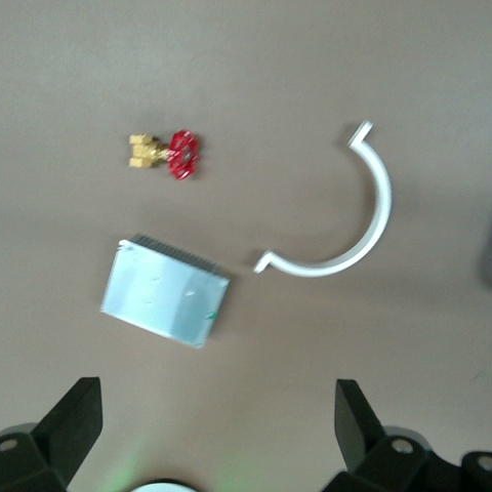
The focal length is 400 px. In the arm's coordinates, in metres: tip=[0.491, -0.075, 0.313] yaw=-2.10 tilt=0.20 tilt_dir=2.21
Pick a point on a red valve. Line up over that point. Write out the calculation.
Red valve: pixel (183, 146)
Spot straight below the gripper: (254, 230)
Offset right in the image ≈ -0.070 m
Offset up in the image ≈ 0.099 m
Image right, in the arm's axes = (cos(yaw), sin(yaw)) = (cos(-2.10), sin(-2.10)) = (-0.505, -0.863)
Image up, in the arm's axes = (-sin(yaw), cos(yaw)) = (0.863, -0.505)
Move = offset right · image right + offset up · image up = -0.070 · (-0.505, -0.863) + 0.099 · (0.863, -0.505) = (0.121, 0.010) m
Goal = tip + move = (0.491, -0.075) + (0.121, 0.010) = (0.612, -0.065) m
Distance to move = √(0.121² + 0.010²) = 0.121 m
Lined up before the move (within 0.02 m)? 0.121 ≥ 0.02, so no
